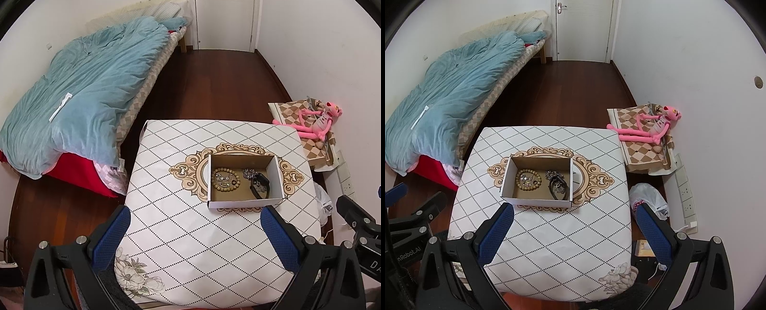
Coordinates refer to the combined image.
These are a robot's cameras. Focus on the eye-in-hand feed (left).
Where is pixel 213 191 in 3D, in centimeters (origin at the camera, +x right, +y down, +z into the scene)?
(6.2, 9.7, 41.0)

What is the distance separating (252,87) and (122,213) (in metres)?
1.668

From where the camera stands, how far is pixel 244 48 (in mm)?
1935

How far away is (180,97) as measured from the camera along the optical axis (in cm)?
138.2

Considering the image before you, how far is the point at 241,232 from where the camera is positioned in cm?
34.6

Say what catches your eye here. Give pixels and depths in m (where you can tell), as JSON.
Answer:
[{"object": "open white cardboard box", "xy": [245, 203], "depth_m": 0.337}, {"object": "silver chain", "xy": [249, 173]}, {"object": "closed door", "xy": [224, 15]}, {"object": "patterned table", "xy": [182, 238], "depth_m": 0.351}, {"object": "wooden bead bracelet", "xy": [225, 179]}, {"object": "blue quilt", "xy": [90, 88], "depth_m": 0.477}]

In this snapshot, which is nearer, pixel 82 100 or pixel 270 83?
pixel 82 100

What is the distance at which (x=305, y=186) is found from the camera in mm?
389

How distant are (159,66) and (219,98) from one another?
638 mm

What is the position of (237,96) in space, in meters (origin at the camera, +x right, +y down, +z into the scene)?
(0.427, -0.545, 1.354)

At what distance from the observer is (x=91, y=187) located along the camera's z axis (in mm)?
650

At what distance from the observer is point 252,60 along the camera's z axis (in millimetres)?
1811

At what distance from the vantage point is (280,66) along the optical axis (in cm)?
127.3

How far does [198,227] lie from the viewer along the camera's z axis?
364 millimetres

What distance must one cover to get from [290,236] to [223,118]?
3.955ft

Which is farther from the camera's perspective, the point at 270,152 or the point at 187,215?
the point at 270,152

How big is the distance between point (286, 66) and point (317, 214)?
1.423m

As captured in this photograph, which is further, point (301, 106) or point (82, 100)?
point (301, 106)
